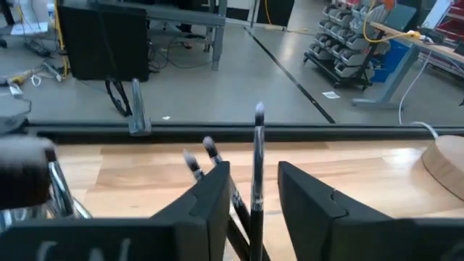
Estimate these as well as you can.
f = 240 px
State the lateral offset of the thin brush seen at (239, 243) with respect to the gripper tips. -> left by 7 mm
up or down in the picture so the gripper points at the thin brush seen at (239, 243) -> down
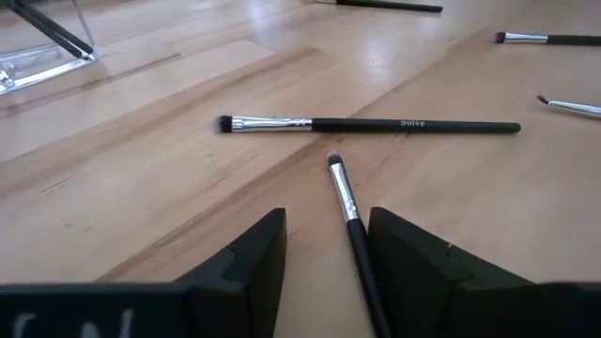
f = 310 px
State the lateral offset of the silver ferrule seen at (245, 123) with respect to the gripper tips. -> left by 36 mm
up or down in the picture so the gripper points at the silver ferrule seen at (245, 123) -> up
